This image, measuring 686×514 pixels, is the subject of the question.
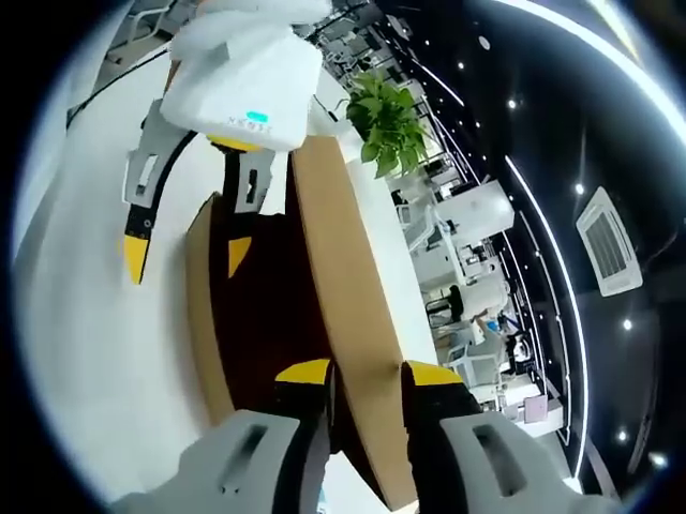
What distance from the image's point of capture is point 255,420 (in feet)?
0.174

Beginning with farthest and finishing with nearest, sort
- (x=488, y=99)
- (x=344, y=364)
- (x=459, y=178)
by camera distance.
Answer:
1. (x=459, y=178)
2. (x=488, y=99)
3. (x=344, y=364)

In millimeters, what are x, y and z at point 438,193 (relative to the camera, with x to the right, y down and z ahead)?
(1995, -1687, 5163)

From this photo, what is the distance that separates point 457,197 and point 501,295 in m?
3.434

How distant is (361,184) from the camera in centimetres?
84.1

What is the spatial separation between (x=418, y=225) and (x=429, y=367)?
44.27 inches

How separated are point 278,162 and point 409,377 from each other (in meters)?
0.485

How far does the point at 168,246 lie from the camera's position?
0.202 m

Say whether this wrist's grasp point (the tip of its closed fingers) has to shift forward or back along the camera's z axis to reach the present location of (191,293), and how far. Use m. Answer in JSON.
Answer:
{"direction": "forward", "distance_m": 0.068}

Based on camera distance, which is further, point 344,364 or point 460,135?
point 460,135

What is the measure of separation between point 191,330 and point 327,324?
19.4 cm

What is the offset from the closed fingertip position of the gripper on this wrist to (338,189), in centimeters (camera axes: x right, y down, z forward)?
(-2.5, -10.5, 2.2)

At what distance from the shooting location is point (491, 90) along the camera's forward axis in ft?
8.585

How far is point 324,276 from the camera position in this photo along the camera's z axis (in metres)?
0.125

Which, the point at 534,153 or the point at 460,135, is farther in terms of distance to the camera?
the point at 460,135

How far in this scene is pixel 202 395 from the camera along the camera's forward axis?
0.571 feet

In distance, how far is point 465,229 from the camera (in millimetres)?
4837

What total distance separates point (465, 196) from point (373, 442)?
559.9 cm

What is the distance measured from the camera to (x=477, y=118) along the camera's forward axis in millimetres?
3727

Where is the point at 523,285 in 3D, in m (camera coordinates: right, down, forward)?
(3.836, 0.549, 4.213)

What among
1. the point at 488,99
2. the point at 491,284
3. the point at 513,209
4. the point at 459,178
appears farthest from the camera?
the point at 459,178

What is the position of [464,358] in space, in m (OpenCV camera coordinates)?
(1.162, 1.053, 2.115)

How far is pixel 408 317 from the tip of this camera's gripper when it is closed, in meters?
0.654

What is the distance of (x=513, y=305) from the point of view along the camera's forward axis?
4.203m

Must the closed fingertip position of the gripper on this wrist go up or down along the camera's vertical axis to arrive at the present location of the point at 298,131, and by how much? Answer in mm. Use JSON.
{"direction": "up", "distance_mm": 113}

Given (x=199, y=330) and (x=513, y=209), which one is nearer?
(x=199, y=330)

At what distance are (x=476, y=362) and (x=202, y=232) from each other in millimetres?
2541
